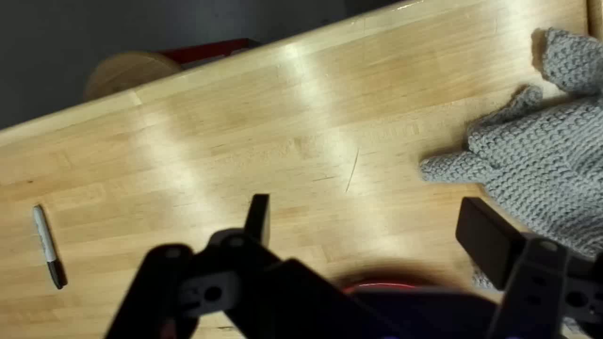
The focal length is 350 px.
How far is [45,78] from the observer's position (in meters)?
1.589

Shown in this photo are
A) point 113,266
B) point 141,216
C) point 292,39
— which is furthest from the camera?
point 113,266

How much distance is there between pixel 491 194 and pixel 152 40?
144.9 centimetres

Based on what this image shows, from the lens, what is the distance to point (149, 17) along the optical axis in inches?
54.45

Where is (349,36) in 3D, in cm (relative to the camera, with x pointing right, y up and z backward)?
(4.5, 12.7, -32.7)

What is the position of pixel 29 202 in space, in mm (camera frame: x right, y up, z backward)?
(-387, -46, -491)

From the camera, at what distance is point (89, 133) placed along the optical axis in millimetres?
428

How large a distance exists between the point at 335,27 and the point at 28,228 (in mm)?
516

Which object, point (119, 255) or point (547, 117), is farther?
point (119, 255)

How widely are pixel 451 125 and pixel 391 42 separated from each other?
98mm

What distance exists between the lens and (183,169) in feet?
1.364

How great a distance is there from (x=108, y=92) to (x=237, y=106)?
1.788ft

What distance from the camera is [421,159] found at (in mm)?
349

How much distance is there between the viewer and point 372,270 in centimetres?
40.5

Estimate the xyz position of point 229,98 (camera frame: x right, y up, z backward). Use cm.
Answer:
(-7.9, 7.7, -37.3)

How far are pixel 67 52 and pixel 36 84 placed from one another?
259 mm

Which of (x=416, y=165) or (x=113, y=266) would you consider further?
(x=113, y=266)

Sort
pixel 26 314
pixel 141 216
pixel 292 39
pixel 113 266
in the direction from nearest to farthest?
pixel 292 39, pixel 141 216, pixel 113 266, pixel 26 314

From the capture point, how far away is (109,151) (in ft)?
1.412

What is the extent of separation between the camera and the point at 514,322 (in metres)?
0.073

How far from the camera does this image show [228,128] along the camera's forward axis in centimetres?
38.5

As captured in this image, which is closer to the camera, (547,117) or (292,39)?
(547,117)

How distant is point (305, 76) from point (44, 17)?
1682 millimetres
